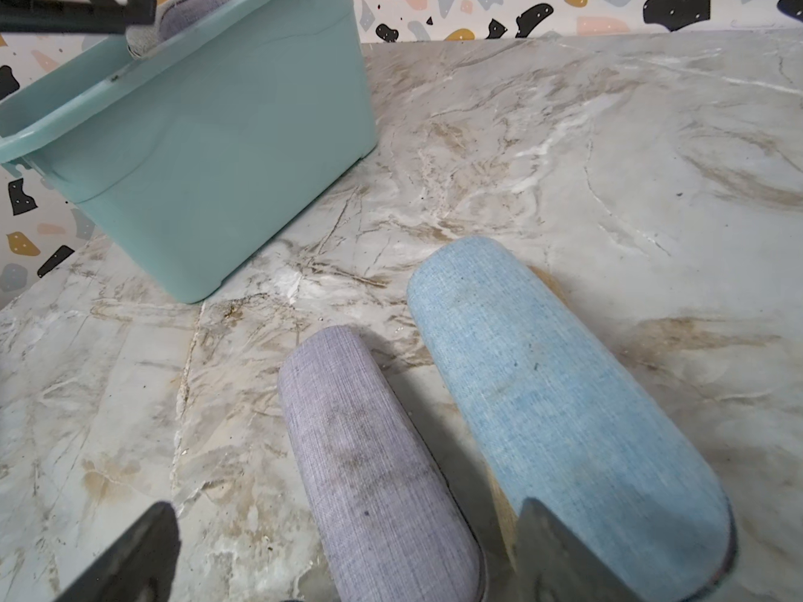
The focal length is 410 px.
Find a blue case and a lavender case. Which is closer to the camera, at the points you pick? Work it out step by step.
Blue case: at (560, 407), depth ≈ 14.7 cm
Lavender case: at (377, 483), depth ≈ 18.1 cm
Depths: 14.7 < 18.1
Closer to the camera: blue case
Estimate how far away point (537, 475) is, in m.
0.140
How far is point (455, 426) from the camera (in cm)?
22.2
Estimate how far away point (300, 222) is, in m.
0.401
